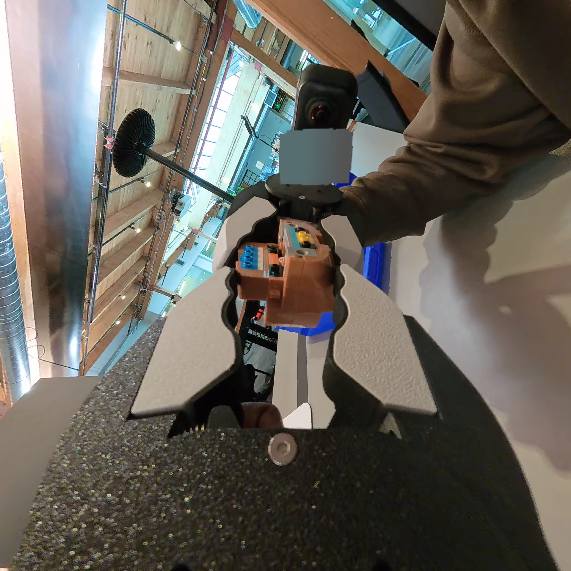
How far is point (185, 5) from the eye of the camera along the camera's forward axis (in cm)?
394.7

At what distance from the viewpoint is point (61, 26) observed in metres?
1.48

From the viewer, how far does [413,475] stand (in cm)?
4.6

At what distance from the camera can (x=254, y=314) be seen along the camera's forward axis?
123.59 inches

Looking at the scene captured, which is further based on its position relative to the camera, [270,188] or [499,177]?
[499,177]

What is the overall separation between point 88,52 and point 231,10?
460.8 cm

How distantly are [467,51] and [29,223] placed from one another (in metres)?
3.30

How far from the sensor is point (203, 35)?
15.241ft

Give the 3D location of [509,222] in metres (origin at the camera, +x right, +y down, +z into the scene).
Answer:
(0.295, -0.083, 0.316)

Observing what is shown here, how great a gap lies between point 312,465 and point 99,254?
16.623 feet

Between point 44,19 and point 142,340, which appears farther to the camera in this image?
point 44,19

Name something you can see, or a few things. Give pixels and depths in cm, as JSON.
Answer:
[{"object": "brown lego model", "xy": [293, 287], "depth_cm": 12.9}, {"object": "blue bin", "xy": [375, 266], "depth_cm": 49.2}, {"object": "blue studded plate", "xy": [247, 256], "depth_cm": 14.7}, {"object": "white table", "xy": [478, 293], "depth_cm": 31.1}]

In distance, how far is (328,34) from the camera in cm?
128.6

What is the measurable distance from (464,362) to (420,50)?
4688mm

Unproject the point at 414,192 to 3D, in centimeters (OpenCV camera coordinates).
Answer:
(17.3, -12.5, 32.2)

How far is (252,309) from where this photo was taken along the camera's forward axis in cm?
298.9

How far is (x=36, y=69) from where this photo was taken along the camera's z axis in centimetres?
159.5

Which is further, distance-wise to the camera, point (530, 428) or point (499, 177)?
point (499, 177)
